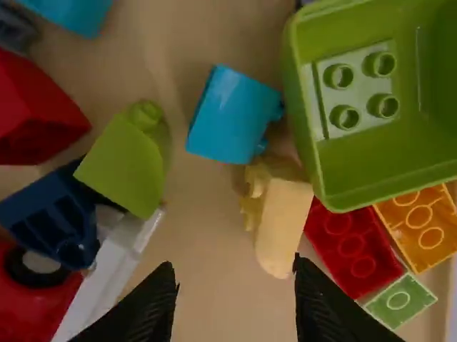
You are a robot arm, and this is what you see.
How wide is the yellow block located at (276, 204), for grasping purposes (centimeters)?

Roughly 2.8 cm.

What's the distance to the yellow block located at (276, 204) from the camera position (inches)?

Somewhere near 4.4 in.

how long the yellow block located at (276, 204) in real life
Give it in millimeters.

44 mm end to end.

